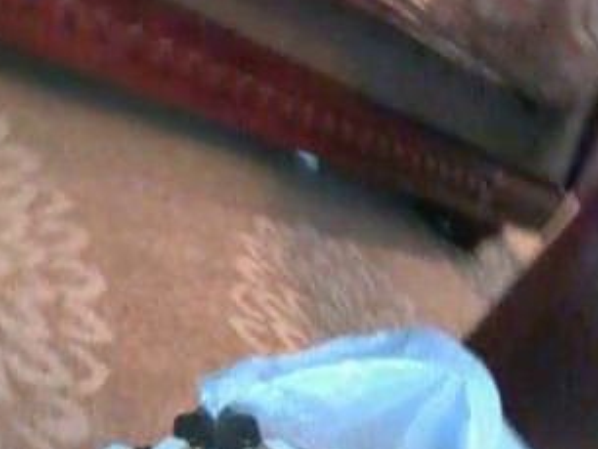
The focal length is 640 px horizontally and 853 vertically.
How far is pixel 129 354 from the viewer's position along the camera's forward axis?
22.66 inches

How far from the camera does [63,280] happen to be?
1.878ft

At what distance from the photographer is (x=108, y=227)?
65.4 centimetres

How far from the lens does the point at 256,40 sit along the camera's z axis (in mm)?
757

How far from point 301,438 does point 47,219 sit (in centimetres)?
47.3

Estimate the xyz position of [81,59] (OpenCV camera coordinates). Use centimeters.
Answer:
(-22.7, -13.0, 63.6)

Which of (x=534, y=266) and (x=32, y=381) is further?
(x=534, y=266)

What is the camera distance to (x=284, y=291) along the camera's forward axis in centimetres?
80.9

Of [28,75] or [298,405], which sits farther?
[28,75]

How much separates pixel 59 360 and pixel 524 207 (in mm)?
947

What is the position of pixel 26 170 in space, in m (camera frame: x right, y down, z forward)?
(-0.280, -0.042, 0.619)

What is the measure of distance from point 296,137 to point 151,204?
219 millimetres

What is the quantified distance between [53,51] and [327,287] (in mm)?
436

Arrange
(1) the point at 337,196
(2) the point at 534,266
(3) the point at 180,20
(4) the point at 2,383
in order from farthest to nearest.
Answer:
1. (1) the point at 337,196
2. (3) the point at 180,20
3. (2) the point at 534,266
4. (4) the point at 2,383

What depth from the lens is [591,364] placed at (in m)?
0.542

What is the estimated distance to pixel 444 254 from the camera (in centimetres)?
122.9

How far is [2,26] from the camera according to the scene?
1.888 ft

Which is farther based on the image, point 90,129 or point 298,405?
point 90,129

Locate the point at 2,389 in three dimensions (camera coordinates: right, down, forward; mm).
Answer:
(-230, 97, 465)

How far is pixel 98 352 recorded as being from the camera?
21.72 inches

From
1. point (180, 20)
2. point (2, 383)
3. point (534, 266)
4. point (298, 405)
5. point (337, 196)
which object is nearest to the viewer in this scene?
point (298, 405)

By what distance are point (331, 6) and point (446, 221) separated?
1.921 feet

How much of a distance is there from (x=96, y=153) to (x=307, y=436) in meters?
0.573
